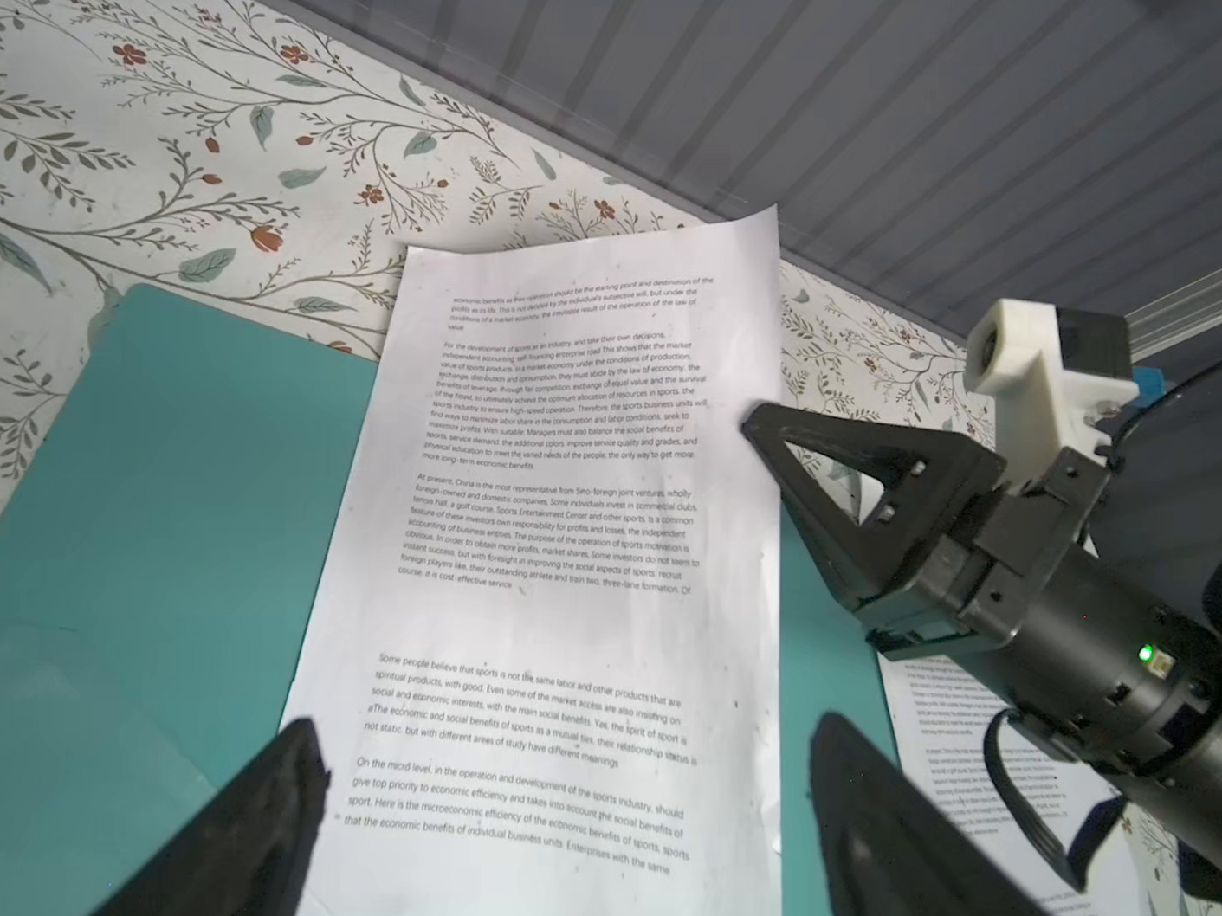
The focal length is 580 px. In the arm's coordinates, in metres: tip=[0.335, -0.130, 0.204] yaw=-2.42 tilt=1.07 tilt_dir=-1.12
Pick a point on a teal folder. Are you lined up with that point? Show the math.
Teal folder: at (93, 694)
Where the gripper would land if it went straight down: (352, 779)
Gap right in the picture ~ -0.097 m
Gap up in the picture ~ 0.025 m
Picture right, in the arm's axes = (cos(yaw), sin(yaw)) = (cos(-2.42), sin(-2.42)) = (-0.751, -0.661)
Picture up, in the arm's axes = (-sin(yaw), cos(yaw)) = (0.661, -0.751)
Move = gap right * picture right + gap up * picture up = -0.097 * (-0.751, -0.661) + 0.025 * (0.661, -0.751) = (0.089, 0.045) m
New position = tip + move = (0.335, -0.130) + (0.089, 0.045) = (0.424, -0.085) m
Length of the move = sqrt(0.089**2 + 0.045**2) = 0.100 m
Lined up (within 0.02 m)? 0.100 >= 0.02, so no
